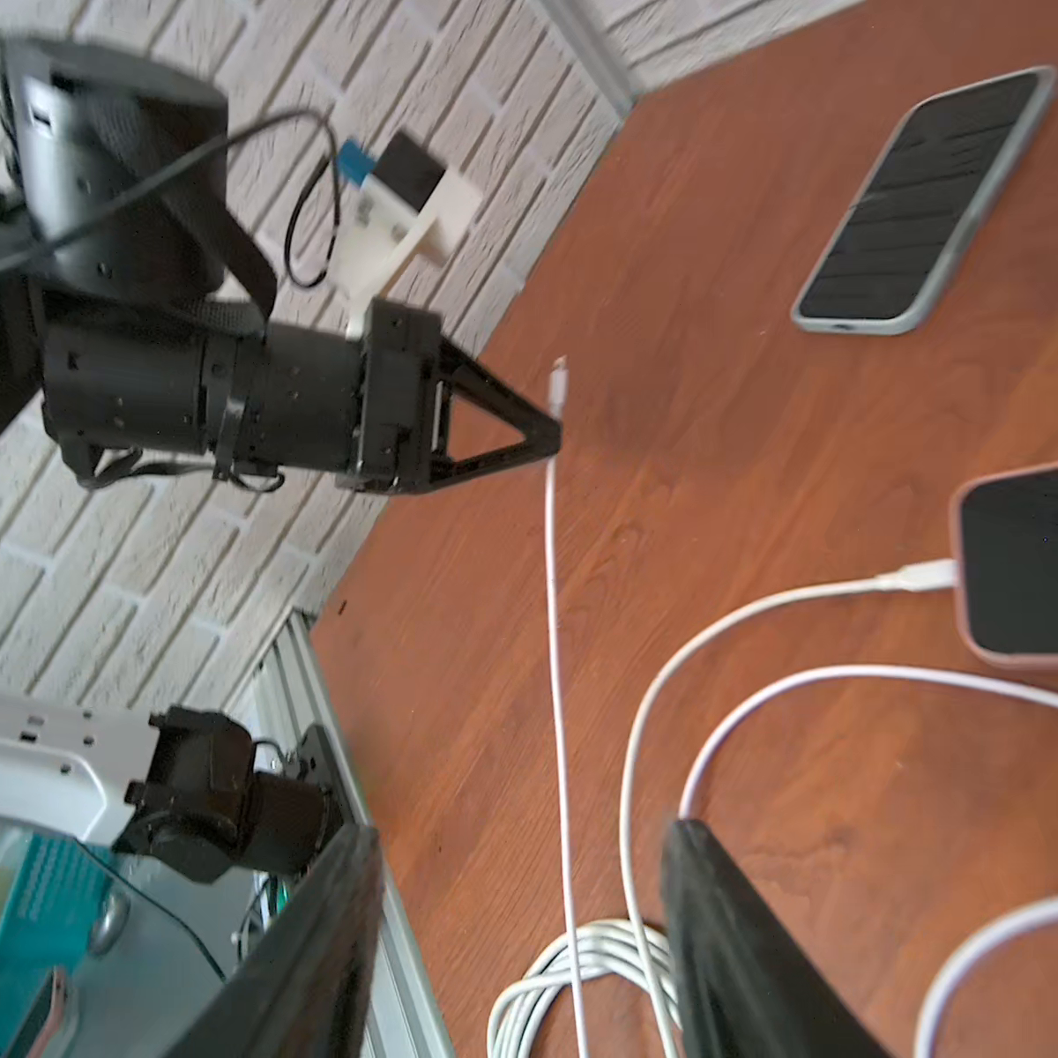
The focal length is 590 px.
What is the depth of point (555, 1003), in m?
0.278
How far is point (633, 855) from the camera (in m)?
0.284
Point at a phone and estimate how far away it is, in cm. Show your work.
Location: (882, 273)
Edge pixels: (848, 333), (994, 78)
Apparent span = sqrt((994 - 848)^2 + (333 - 78)^2) = 294 px
Real span ≈ 15.6 cm
Distance = focal length * real span / apparent span = 590 * 15.6 / 294 = 31.3 cm
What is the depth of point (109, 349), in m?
0.213
